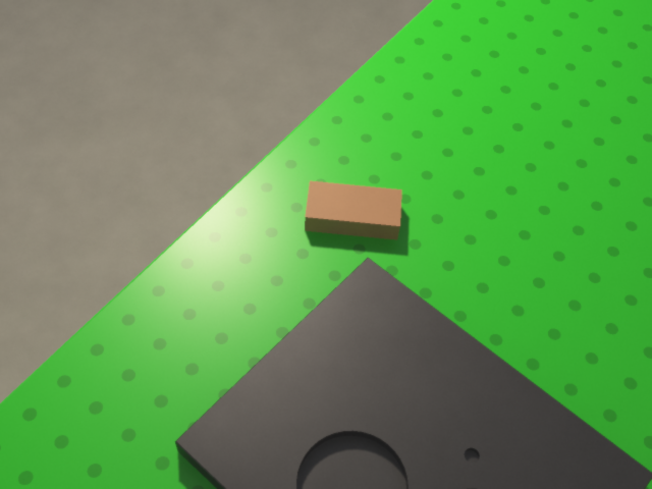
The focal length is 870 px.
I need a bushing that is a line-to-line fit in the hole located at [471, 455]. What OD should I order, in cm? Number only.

0.7

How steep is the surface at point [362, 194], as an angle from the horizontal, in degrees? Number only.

0

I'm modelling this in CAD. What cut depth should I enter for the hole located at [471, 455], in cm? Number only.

0.3

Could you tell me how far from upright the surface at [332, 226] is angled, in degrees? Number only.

0

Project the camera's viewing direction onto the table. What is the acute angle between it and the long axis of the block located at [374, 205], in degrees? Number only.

88

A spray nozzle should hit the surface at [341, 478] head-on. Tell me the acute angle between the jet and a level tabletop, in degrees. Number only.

90

